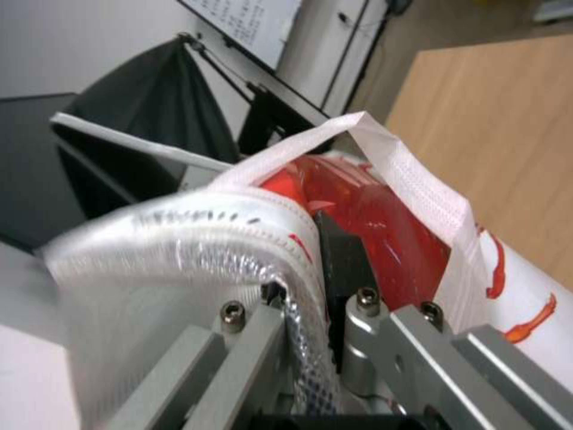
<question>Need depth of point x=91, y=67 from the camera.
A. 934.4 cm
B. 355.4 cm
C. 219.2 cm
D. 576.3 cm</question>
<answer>C</answer>
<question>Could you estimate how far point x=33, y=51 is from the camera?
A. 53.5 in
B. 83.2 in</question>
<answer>B</answer>
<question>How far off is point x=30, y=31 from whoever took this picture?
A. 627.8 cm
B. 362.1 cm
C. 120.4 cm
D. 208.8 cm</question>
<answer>D</answer>
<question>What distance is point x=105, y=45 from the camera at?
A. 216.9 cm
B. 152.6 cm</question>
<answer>A</answer>
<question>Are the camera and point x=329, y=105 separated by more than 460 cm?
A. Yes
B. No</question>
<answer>B</answer>
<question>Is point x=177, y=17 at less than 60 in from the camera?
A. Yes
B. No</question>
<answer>B</answer>
